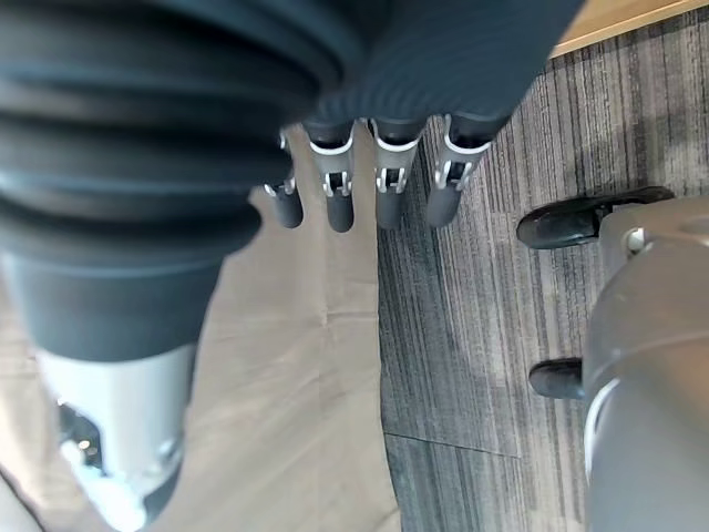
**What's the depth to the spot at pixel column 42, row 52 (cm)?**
It's roughly 3.8 cm from the lens.

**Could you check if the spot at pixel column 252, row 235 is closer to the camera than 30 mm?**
no

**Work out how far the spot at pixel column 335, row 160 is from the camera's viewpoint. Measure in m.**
Estimated at 0.139 m.

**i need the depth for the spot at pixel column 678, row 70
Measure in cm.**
The camera is 42.4 cm from the spot at pixel column 678, row 70.

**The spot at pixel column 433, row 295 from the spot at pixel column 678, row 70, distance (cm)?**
About 45.2 cm apart.

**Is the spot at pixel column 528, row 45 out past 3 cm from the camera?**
yes

